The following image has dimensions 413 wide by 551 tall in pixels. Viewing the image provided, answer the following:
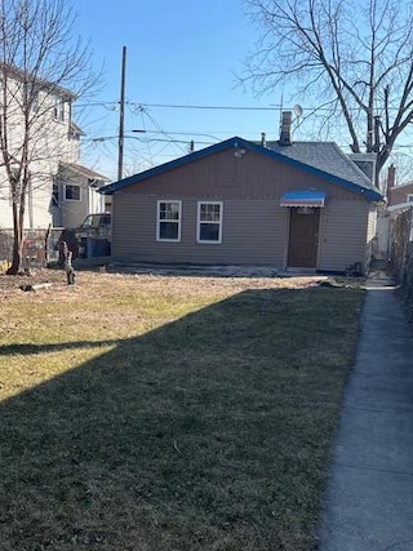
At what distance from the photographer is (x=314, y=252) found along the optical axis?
25.2 meters

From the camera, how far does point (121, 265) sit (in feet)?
83.8

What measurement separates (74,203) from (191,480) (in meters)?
31.9

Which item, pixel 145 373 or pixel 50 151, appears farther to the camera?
pixel 50 151

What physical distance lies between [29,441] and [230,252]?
20.9 meters

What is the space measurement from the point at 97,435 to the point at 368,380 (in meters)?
3.95

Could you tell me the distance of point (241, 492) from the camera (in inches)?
175

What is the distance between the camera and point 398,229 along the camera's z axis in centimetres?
2594

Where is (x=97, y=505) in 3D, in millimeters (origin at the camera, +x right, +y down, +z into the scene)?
(-672, 1413, 4117)

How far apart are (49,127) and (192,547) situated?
2065cm

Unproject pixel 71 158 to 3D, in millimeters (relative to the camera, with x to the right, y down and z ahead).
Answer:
(-5507, -4730, 28605)

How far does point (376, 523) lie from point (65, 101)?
62.3 feet

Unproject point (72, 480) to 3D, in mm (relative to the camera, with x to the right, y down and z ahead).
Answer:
(-896, 1374, 4493)

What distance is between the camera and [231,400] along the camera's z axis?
22.0 ft

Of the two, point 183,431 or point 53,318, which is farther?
point 53,318

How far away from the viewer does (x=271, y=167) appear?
25331 millimetres

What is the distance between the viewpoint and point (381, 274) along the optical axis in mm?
26404

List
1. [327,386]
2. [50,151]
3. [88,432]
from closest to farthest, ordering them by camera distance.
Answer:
1. [88,432]
2. [327,386]
3. [50,151]

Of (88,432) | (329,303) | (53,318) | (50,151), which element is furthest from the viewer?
(50,151)

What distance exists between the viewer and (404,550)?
383 cm

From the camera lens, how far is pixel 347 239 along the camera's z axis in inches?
972

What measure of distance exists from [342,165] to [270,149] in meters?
3.27

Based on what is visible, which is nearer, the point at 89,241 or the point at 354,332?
the point at 354,332
